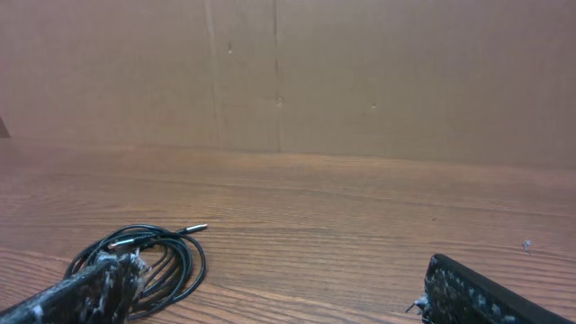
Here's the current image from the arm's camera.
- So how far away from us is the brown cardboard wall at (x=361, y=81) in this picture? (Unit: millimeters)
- roughly 556 millimeters
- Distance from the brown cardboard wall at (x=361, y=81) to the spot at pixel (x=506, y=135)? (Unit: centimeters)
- roughly 28 centimeters
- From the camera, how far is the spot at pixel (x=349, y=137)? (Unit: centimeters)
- roughly 60 centimeters
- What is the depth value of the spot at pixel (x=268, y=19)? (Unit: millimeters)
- roughly 553 millimeters
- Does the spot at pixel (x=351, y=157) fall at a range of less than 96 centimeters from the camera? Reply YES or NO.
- YES
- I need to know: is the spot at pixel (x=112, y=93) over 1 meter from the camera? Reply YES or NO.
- NO
